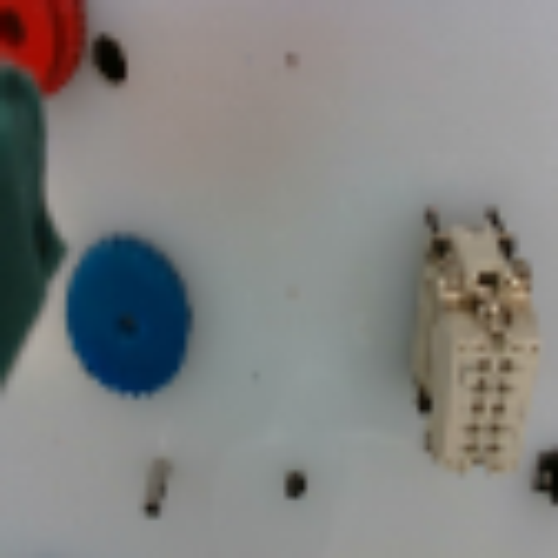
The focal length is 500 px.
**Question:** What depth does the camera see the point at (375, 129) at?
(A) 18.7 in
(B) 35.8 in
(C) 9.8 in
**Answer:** C

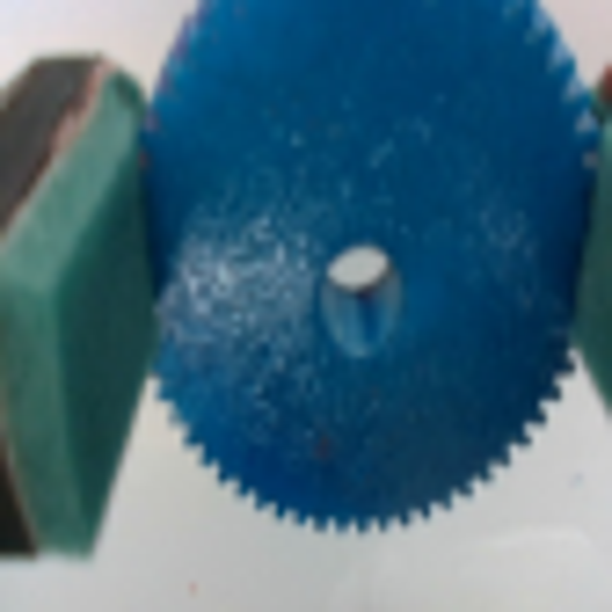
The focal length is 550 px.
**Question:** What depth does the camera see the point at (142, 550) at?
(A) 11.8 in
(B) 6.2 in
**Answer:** A

